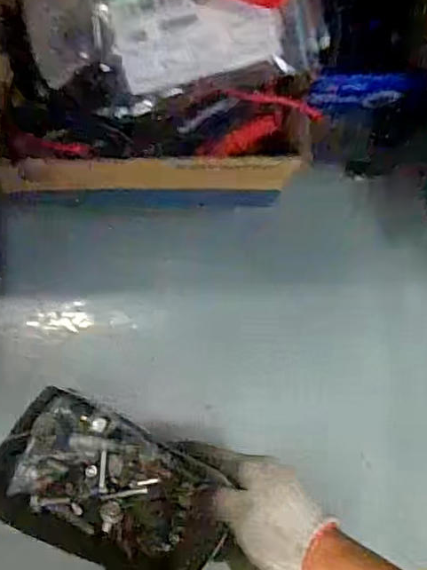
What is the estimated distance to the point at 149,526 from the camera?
532 millimetres

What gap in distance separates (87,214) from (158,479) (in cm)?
30.1

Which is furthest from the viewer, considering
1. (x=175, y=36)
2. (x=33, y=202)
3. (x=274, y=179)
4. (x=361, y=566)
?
(x=274, y=179)

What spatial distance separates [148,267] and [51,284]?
0.121m

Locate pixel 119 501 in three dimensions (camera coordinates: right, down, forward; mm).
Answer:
(-92, 212, 524)

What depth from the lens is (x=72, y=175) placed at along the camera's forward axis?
0.607 meters

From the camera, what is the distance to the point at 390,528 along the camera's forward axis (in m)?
0.740

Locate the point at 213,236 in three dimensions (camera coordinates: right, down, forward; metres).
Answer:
(-0.002, -0.056, 0.703)

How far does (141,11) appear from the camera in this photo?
0.476m

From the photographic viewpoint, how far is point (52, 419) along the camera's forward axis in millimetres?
493

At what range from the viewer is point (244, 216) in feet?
2.283

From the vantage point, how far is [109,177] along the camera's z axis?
630 millimetres

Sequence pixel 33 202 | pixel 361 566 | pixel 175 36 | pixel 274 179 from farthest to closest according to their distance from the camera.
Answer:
pixel 274 179
pixel 33 202
pixel 175 36
pixel 361 566

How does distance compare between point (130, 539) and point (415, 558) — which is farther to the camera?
point (415, 558)

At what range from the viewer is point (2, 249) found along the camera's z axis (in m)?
0.595

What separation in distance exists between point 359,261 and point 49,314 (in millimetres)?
384

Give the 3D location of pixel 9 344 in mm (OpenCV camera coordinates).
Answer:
(-241, 69, 639)

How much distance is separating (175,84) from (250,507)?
0.345 metres

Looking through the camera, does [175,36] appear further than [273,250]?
No

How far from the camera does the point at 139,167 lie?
639 millimetres

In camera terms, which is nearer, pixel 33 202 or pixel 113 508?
pixel 113 508

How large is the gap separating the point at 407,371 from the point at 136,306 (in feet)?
1.152

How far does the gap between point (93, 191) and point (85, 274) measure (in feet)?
0.325
